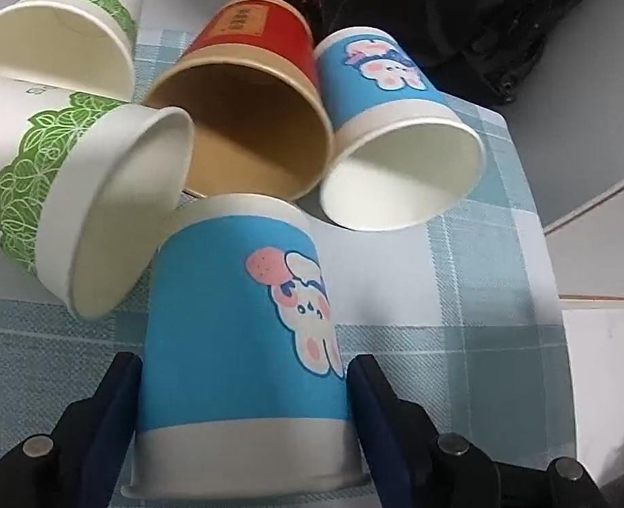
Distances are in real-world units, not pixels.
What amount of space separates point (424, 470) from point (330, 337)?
0.143 ft

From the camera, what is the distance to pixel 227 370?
87 millimetres

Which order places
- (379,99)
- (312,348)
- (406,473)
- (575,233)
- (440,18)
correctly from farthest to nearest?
(575,233) > (440,18) > (379,99) > (312,348) > (406,473)

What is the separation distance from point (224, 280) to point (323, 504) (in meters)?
0.10

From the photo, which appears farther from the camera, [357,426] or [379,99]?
[379,99]

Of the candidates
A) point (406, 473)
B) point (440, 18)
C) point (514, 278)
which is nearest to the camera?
point (406, 473)

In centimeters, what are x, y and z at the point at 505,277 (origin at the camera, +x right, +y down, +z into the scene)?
(11.0, 1.2, 21.9)

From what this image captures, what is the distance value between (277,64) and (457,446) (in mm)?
116

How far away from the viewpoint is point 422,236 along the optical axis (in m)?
0.21

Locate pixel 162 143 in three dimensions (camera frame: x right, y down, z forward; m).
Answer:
(-0.048, -0.036, 0.127)

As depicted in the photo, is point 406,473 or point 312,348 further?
point 312,348

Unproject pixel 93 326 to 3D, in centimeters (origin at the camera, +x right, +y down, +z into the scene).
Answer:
(-7.6, 2.6, 13.2)

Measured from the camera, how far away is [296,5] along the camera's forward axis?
2.735 feet

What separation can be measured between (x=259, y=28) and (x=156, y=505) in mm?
173

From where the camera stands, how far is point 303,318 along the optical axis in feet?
0.33

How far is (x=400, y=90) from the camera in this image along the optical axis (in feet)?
0.49

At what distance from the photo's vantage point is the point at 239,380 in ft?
0.28

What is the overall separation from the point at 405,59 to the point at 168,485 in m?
0.18

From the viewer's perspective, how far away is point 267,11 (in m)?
0.15

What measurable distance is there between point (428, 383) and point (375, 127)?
0.11 m

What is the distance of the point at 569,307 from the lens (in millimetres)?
851

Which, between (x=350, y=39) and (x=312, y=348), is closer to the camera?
(x=312, y=348)

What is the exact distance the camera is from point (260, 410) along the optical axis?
8.3cm
